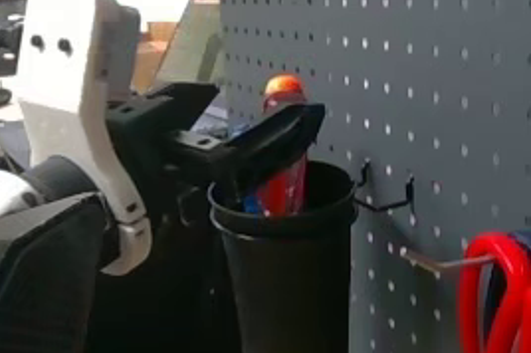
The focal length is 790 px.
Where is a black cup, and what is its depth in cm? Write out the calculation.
Location: (288, 258)
Edge pixels: (235, 293), (349, 266)
Span in the image = √((349 - 235)² + (293 - 266)²) = 117 px
Actual span ≈ 6.4 cm
Depth = focal length · actual span / span in the image = 790 · 6.4 / 117 = 43.2 cm
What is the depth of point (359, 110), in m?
0.462
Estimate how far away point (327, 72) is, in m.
0.495
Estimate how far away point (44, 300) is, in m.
0.084
